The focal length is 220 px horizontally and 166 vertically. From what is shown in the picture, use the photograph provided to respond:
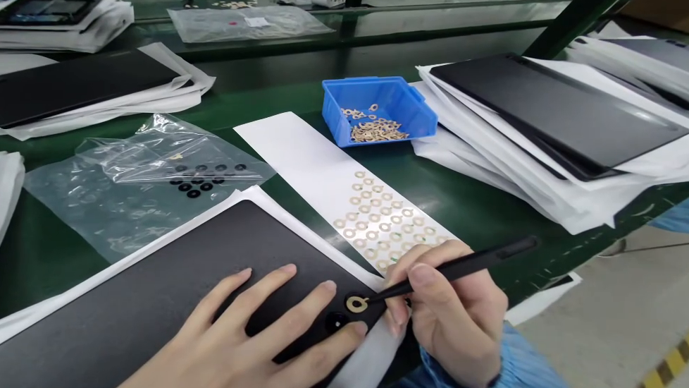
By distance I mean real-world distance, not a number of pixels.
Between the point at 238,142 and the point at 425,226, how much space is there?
276 mm

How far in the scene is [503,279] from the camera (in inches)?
9.45

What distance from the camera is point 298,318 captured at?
11.7 cm

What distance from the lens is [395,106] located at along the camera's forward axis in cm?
34.5

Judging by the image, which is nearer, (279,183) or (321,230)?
(321,230)

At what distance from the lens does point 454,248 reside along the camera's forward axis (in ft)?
0.514

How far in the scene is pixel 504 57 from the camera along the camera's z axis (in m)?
0.333

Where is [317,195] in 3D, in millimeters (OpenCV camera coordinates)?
(-32, 2, 255)

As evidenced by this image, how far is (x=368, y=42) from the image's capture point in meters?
0.643

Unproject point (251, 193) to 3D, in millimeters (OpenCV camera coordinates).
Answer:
(-91, -1, 202)

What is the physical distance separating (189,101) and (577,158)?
0.491 meters

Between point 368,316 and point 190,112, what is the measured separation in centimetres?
45.2

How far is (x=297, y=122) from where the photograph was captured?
12.44 inches

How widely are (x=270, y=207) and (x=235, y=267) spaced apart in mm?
70

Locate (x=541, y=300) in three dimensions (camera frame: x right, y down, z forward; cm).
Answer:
(54.6, 39.5, 71.9)

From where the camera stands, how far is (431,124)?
0.942ft

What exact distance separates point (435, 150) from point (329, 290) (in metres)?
0.256

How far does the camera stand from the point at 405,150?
0.333 meters

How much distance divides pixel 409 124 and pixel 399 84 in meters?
0.076
